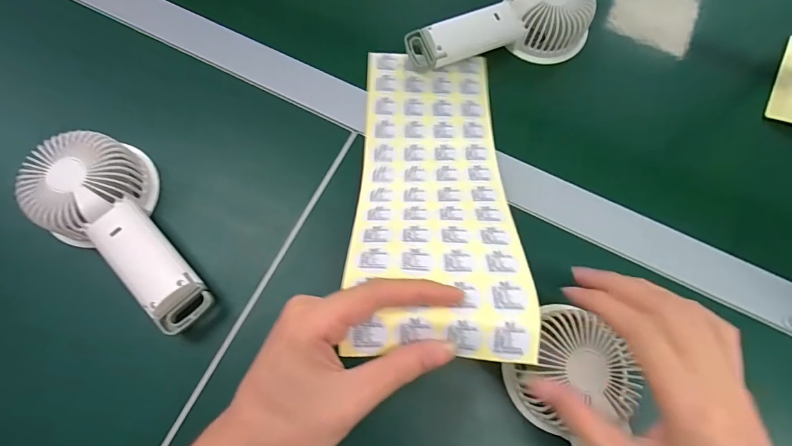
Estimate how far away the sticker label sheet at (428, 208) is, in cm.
31.0
